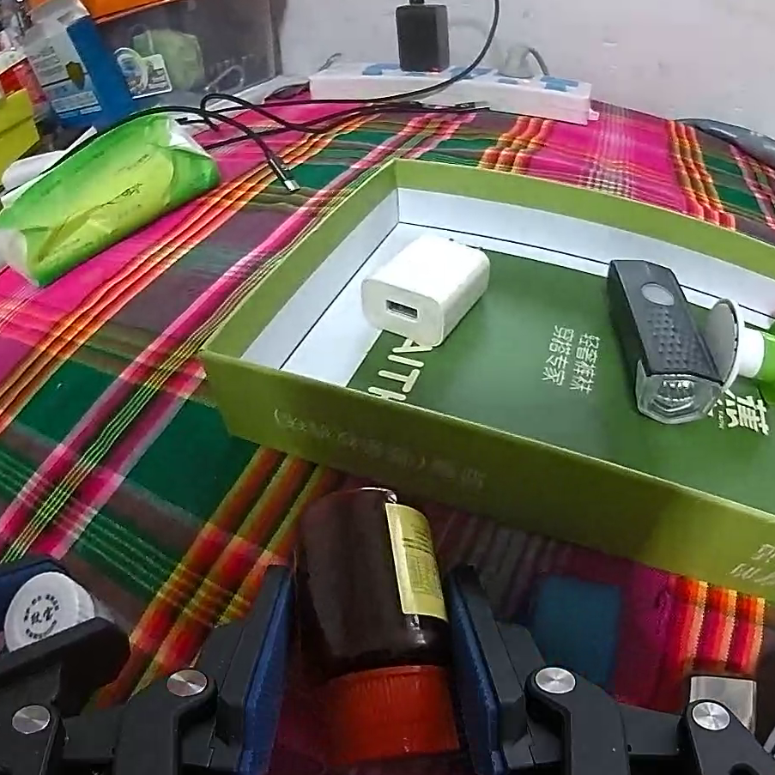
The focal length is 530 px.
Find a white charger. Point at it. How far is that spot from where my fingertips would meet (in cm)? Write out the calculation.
Where the fingertips would meet: at (369, 595), depth ~ 12.9 cm
White charger: at (418, 297), depth ~ 16.7 cm
Ahead = object depth - fingertip depth = 16.7 - 12.9 = 3.8 cm
Right of the fingertips ~ 1.6 cm
Down from the fingertips ~ -8.6 cm
Distance = sqrt(ahead**2 + right**2 + down**2) = sqrt(3.8**2 + 1.6**2 + (-8.6)**2) = 9.5 cm
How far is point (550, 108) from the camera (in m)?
0.344
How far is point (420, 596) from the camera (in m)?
0.100
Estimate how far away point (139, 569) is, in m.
0.138
